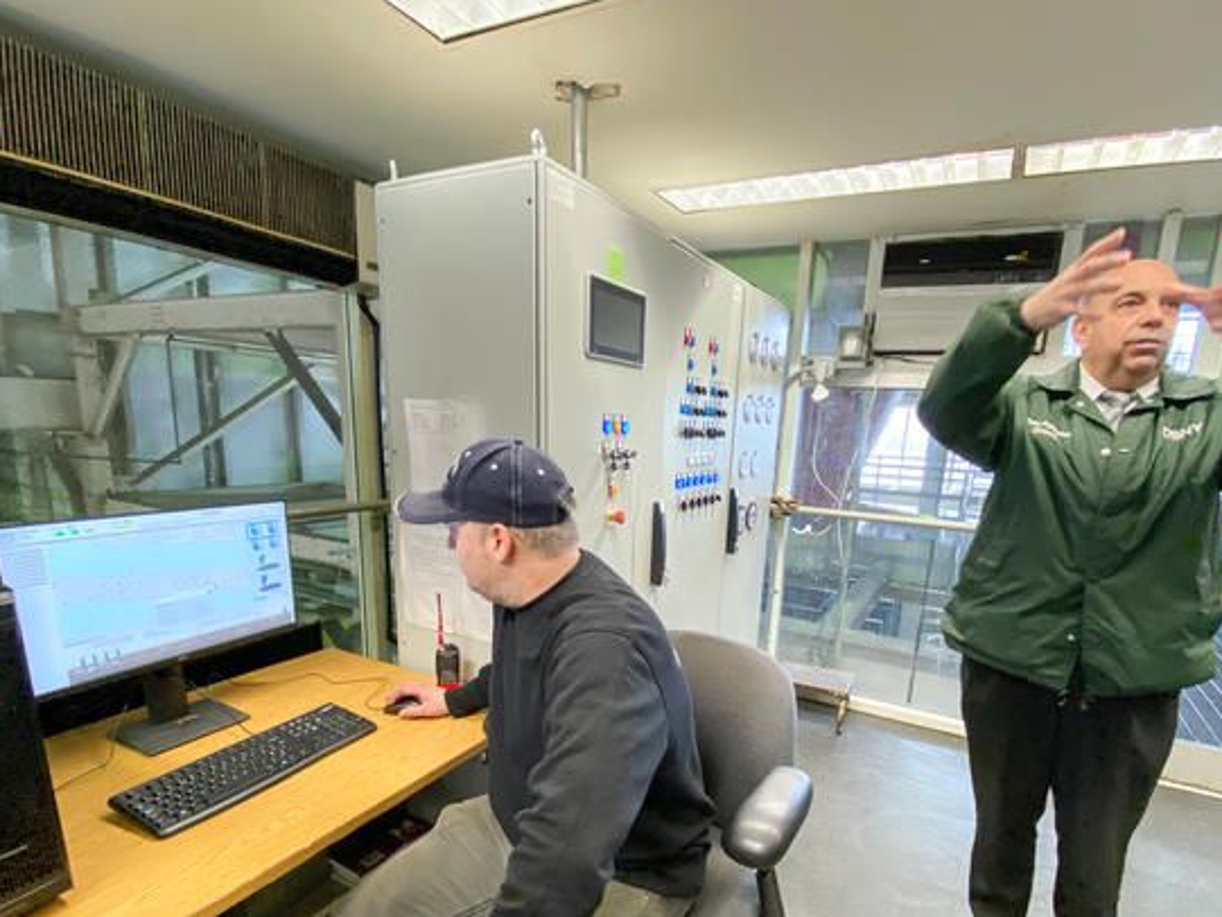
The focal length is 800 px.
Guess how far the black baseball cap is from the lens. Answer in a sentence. The camera sees the black baseball cap at a depth of 1.18 m.
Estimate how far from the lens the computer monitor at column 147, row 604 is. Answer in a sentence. From the viewpoint of this photo, the computer monitor at column 147, row 604 is 1.42 m away.
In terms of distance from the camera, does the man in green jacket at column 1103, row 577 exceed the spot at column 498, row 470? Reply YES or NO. YES.
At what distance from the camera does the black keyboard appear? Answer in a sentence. The distance between the lens and the black keyboard is 1.34 m.
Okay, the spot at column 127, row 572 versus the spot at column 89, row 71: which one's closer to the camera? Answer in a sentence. The spot at column 127, row 572 and the spot at column 89, row 71 differ in depth, and the closer of them is the spot at column 127, row 572.
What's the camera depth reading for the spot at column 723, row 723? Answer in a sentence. The spot at column 723, row 723 sits 1.42 m from the camera.
